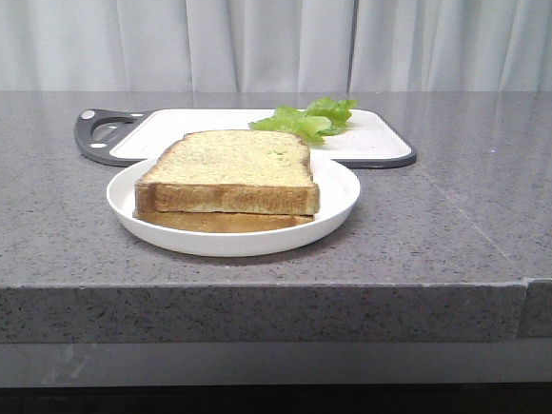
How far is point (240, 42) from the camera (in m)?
0.851
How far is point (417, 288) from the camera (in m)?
0.261
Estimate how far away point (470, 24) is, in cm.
84.8
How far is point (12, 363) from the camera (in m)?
0.302
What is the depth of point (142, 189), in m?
0.287
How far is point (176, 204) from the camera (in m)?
0.291
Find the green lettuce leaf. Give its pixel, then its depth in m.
(329, 116), 0.534 m
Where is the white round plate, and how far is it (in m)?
(336, 187), 0.375 m
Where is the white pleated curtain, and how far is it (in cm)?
(7, 42), 81.9 cm
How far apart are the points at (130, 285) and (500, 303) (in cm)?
20.7
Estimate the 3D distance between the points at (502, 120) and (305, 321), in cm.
76.6
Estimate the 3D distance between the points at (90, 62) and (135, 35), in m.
0.108
